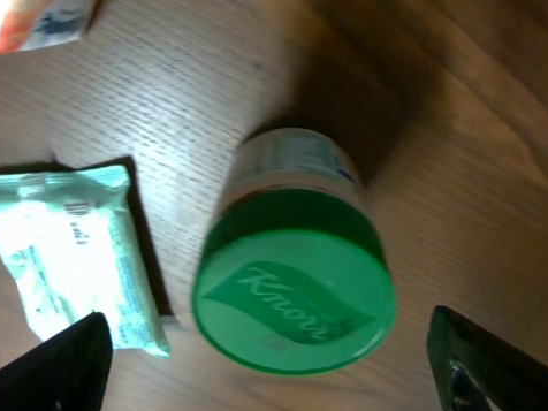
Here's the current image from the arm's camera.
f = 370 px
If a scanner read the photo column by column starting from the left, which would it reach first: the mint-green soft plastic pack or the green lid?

the mint-green soft plastic pack

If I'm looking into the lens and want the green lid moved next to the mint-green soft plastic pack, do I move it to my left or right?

right

